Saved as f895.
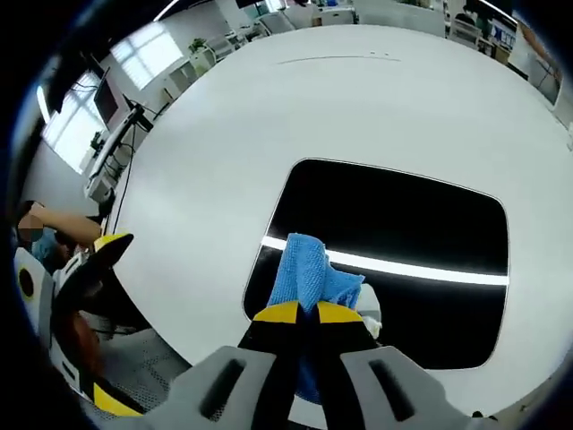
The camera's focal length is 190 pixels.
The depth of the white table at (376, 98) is 7.8 in.
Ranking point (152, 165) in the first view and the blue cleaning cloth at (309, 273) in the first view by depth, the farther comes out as point (152, 165) in the first view.
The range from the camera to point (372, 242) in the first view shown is 5.2 in.
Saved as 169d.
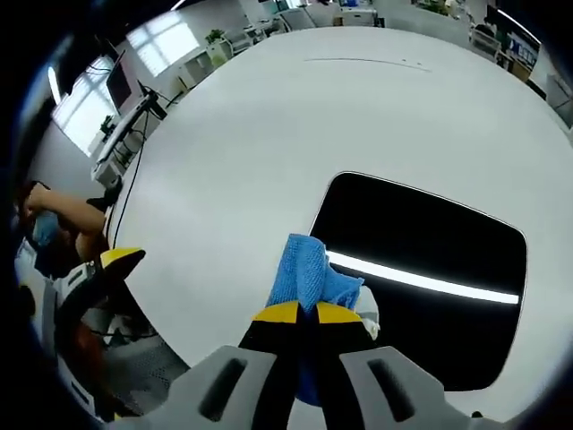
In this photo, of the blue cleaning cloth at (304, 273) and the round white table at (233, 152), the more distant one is the round white table.
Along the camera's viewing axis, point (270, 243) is 6.2 in out.
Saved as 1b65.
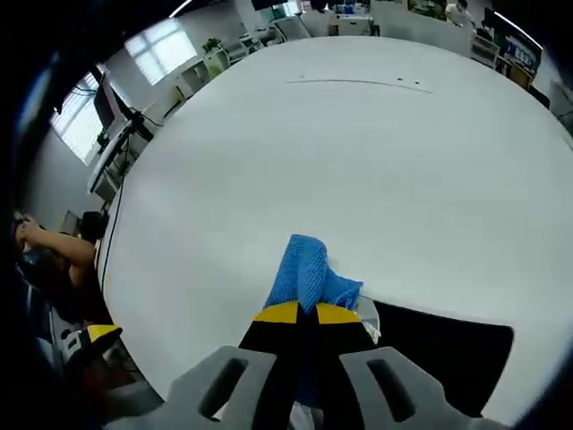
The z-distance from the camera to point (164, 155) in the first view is 11.8 in.
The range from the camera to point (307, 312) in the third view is 3.7 in.
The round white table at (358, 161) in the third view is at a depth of 6.6 in.
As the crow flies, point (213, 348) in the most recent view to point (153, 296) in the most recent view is 4.1 in.
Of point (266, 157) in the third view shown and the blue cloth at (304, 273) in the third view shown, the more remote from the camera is point (266, 157) in the third view shown.
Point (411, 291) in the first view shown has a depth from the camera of 4.3 in.
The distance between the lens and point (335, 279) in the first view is 4.3 in.
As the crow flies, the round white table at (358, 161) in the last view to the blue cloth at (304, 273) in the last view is 4.7 in.
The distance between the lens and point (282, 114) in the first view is 8.9 in.
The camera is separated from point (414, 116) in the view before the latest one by 6.9 in.
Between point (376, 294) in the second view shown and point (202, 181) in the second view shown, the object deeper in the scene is point (202, 181) in the second view shown.
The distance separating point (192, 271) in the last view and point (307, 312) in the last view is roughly 5.1 in.
